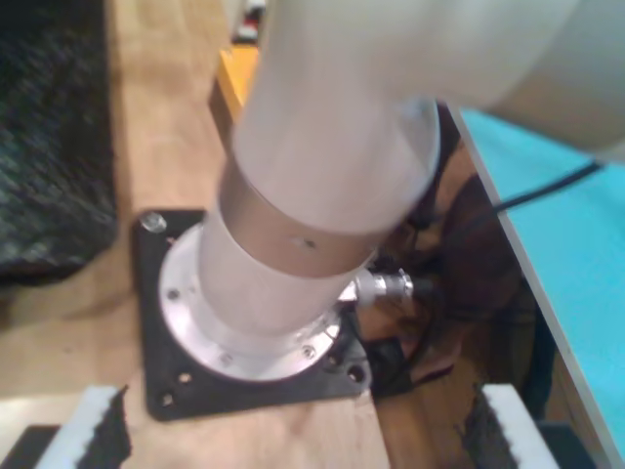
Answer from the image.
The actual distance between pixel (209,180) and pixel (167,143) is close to 4.5 cm.
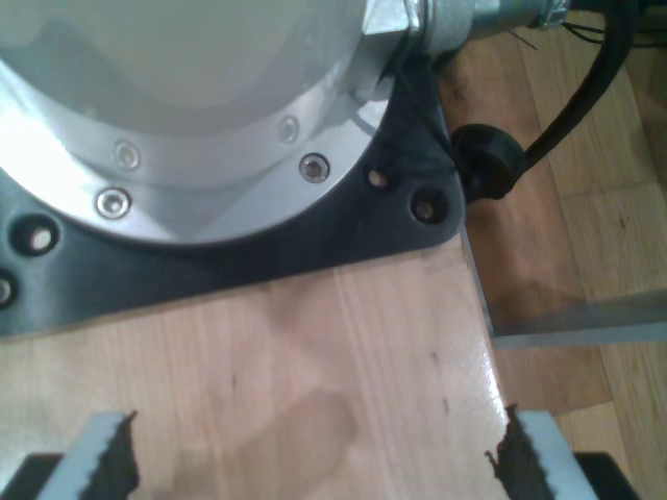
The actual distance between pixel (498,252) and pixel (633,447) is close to 38.9 cm.
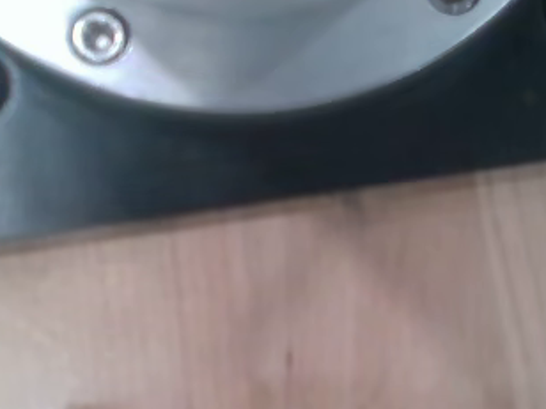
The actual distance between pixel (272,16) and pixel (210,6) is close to 0.9 cm.
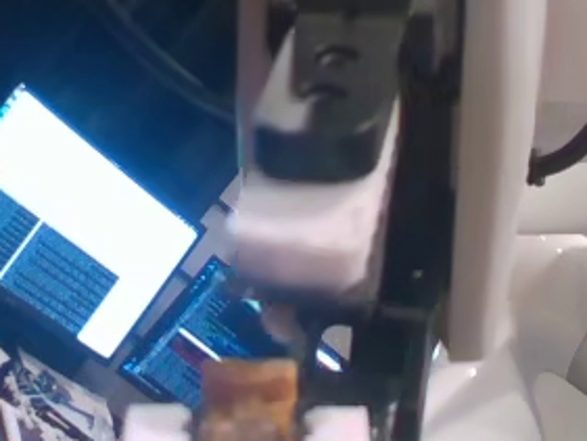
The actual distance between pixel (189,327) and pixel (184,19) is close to 111.3 cm.
